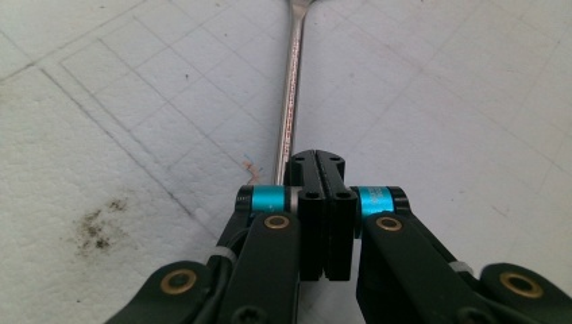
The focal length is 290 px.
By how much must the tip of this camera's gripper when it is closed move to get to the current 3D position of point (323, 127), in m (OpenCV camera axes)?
(0.006, -0.022, 0.013)

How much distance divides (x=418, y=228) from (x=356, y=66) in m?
0.092

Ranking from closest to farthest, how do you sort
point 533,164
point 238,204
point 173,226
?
point 238,204
point 173,226
point 533,164

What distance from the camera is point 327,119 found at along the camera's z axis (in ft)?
0.421

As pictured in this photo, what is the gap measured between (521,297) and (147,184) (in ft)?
0.361

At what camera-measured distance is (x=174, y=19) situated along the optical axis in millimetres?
142

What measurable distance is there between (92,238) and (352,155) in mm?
101

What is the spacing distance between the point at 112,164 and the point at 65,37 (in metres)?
0.070

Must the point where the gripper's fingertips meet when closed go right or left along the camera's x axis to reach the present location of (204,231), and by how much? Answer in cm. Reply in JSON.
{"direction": "left", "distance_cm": 3.9}

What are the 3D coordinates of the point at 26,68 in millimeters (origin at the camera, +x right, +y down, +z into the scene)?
(-109, -39, 122)

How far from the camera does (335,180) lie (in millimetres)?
82

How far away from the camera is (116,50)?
13.1cm

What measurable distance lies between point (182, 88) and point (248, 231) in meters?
0.084

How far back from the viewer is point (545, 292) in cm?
5.2

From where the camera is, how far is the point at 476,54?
0.155 meters

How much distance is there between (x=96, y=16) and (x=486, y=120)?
0.191m

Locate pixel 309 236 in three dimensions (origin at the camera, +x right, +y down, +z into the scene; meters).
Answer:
(0.006, 0.020, 0.078)

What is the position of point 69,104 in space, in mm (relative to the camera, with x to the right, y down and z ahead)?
(-88, -23, 118)

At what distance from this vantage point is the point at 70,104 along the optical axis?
0.118 metres

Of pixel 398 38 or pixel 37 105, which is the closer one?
pixel 37 105

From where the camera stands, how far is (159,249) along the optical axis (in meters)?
0.100

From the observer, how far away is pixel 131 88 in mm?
124

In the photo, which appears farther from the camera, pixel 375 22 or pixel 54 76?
pixel 375 22

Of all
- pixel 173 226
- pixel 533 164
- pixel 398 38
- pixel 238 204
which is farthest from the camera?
pixel 398 38

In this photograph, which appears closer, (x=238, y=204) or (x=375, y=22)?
(x=238, y=204)

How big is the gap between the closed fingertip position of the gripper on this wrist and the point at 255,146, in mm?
27

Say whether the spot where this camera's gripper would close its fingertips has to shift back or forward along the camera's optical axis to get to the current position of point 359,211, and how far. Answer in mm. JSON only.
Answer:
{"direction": "back", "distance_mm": 34}
